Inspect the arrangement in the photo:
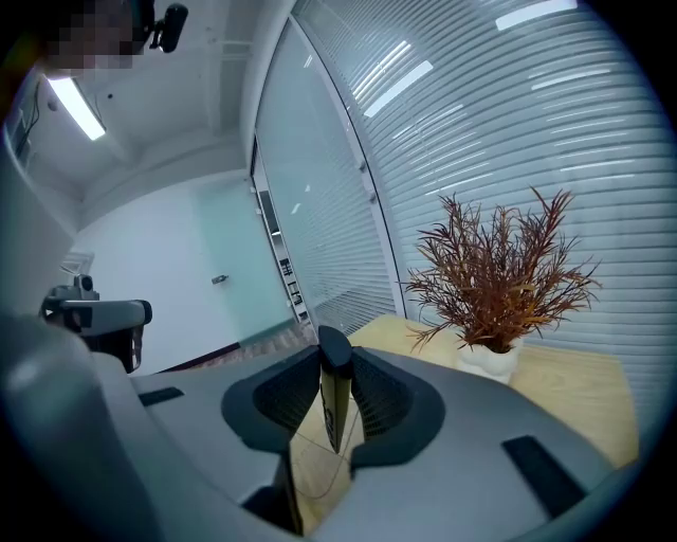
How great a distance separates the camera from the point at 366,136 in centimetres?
36.9

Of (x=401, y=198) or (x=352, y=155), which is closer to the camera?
(x=401, y=198)

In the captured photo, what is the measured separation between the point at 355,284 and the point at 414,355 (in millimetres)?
384

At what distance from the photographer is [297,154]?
69.9cm

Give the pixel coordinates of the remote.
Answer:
(334, 408)

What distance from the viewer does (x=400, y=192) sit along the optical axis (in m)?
0.36

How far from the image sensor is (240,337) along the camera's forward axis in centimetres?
197.0

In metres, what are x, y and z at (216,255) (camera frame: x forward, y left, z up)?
(1.840, 1.651, 0.160)

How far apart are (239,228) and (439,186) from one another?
7.769 feet

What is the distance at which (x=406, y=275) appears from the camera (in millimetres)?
432

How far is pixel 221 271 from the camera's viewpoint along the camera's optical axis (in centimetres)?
187.1

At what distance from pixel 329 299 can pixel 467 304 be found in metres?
0.80

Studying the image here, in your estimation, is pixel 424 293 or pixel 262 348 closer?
pixel 424 293

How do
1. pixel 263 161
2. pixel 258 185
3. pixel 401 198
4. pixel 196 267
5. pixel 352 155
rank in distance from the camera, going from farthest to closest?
pixel 258 185 > pixel 196 267 > pixel 263 161 > pixel 352 155 > pixel 401 198

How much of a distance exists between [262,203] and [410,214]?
7.648 feet

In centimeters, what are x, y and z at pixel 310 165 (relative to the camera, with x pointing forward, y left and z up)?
(64.1, 12.8, 45.8)

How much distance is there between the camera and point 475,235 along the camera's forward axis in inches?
7.35

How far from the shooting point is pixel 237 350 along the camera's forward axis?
75.51 inches
